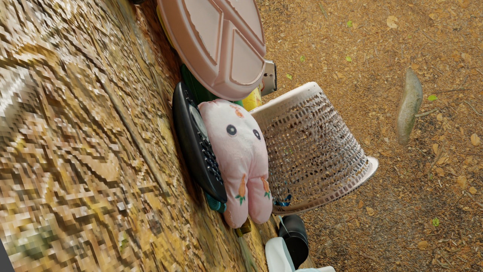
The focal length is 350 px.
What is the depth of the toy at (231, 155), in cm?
41.5
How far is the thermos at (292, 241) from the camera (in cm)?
81.9
